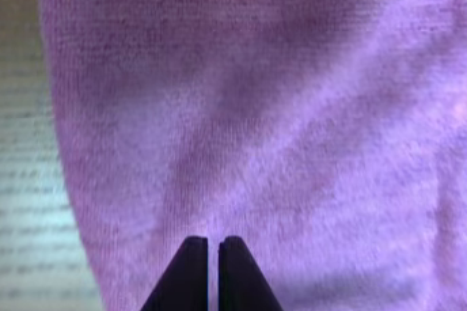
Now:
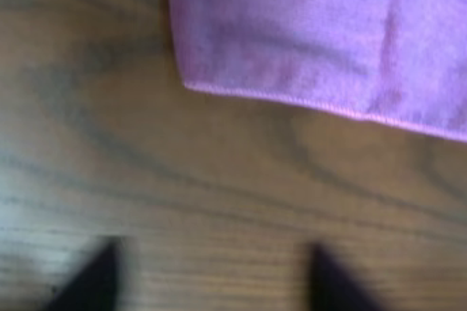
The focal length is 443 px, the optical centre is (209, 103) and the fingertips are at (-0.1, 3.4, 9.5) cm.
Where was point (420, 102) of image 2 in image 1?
out of view
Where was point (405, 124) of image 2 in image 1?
out of view
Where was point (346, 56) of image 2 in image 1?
[380, 277]
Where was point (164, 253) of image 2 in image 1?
out of view
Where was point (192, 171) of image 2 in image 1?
out of view
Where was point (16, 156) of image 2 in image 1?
out of view
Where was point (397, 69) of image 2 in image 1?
[462, 277]
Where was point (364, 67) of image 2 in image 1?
[409, 284]
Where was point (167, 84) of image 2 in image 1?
out of view
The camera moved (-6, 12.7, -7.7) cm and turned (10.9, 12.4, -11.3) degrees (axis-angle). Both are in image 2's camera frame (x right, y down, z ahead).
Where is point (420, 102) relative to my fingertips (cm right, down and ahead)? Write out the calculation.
Same point in image 1: out of view, so can't triangulate
Estimated depth ≈ 24.6 cm
Right of the camera = (x - centre x) * depth / focal length = (420 - 209) * 24.6 / 443 = 11.7 cm
Down from the camera = (y - centre y) * depth / focal length = (102 - 103) * 24.6 / 443 = -0.1 cm
Offset = (right, down, depth) - fingertips = (11.7, -0.1, 24.6) - (-0.1, 3.4, 9.5) = (11.8, -3.5, 15.1) cm
Would the fingertips close on that exact spot? no
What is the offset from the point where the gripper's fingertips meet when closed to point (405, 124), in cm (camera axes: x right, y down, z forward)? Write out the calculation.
Same point in image 1: out of view, so can't triangulate
Estimated depth ≈ 24.3 cm
Right of the camera = (x - centre x) * depth / focal length = (405 - 209) * 24.3 / 443 = 10.8 cm
Down from the camera = (y - centre y) * depth / focal length = (124 - 103) * 24.3 / 443 = 1.2 cm
Offset = (right, down, depth) - fingertips = (10.8, 1.2, 24.3) - (-0.1, 3.4, 9.5) = (10.9, -2.2, 14.8) cm
Would the fingertips close on that exact spot? no
